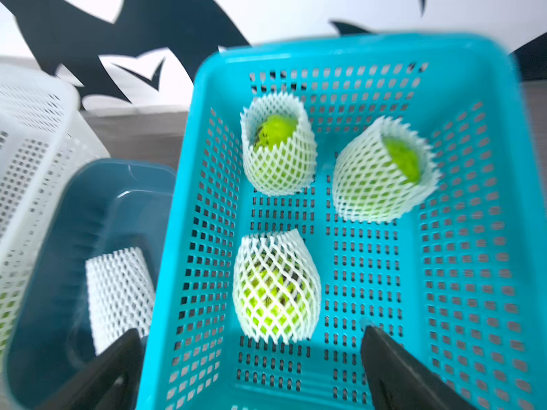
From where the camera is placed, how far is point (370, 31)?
0.848 feet

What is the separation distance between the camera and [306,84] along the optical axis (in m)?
0.242

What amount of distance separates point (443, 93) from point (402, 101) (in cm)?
3.2

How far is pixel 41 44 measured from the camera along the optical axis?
0.923 ft

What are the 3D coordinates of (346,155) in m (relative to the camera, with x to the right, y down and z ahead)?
(0.071, -0.045, 0.233)

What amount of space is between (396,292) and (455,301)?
50 millimetres

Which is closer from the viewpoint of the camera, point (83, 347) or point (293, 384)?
point (293, 384)

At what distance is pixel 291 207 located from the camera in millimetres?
286

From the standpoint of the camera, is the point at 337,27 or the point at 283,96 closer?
the point at 283,96

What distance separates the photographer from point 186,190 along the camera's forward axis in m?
0.192

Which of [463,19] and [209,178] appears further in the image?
[463,19]

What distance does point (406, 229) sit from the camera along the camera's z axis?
0.264 m

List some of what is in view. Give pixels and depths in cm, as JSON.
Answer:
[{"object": "teal basket", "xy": [474, 249], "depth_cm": 19.6}]

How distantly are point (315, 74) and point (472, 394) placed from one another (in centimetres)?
28.2

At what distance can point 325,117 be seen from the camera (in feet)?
0.901

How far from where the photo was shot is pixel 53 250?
23.6 centimetres

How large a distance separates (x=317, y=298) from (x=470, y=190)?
15.4 centimetres

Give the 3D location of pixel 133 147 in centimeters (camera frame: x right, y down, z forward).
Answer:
(-21.6, -8.2, 33.9)
